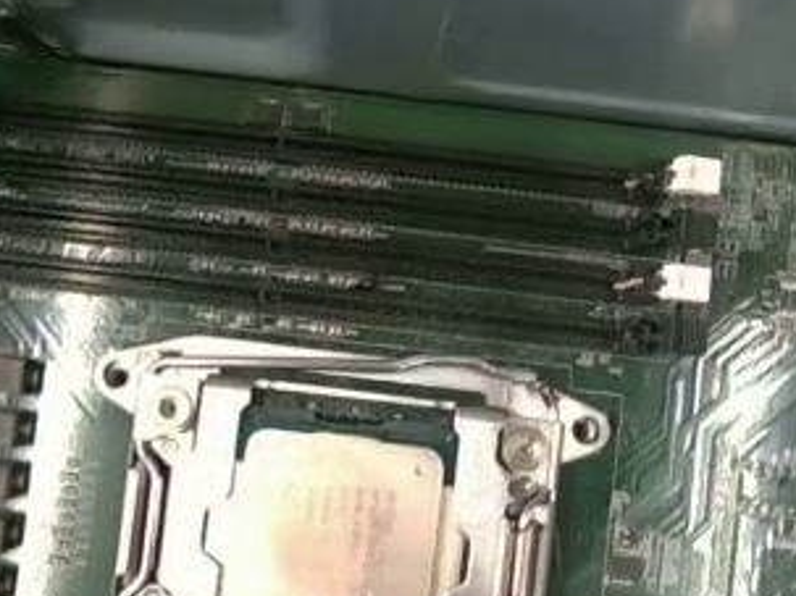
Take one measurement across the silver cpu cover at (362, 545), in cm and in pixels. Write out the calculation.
Actual span ~ 8.2 cm
Endpoints: (124, 521), (548, 564)
Span in pixels = sqrt((548 - 124)**2 + (564 - 521)**2) = 426 px
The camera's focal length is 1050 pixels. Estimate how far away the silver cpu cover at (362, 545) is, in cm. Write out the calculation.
Distance = focal length * actual span / span in pixels = 1050 * 8.2 / 426 = 20.2 cm
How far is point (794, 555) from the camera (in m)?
0.207
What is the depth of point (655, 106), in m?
0.205
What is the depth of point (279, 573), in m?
0.198
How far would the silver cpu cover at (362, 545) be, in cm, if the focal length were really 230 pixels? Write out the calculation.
Distance = focal length * actual span / span in pixels = 230 * 8.2 / 426 = 4.4 cm
